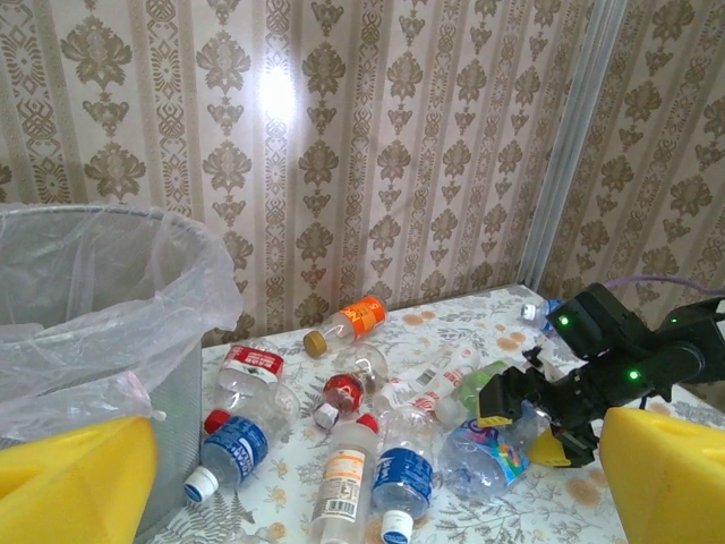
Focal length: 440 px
Relative to the camera, the point at (304, 115) sits at a depth of 64.8 cm.
The segment joining the point at (458, 380) and the point at (468, 18) has a length of 57.4 cm.
In this image, the depth of the point at (458, 380) is roughly 65.4 cm.
Of the point at (562, 277) and the point at (468, 18), the one farther from the camera is the point at (562, 277).
The point at (519, 176) lies at roughly 93.4 cm from the camera.
Relative to the camera, the point at (136, 384) sits at a depth of 32.7 cm.
Straight-line distance, the point at (519, 176) to the point at (136, 384): 83.6 cm.
The camera is separated from the point at (202, 128) by 58.8 cm.
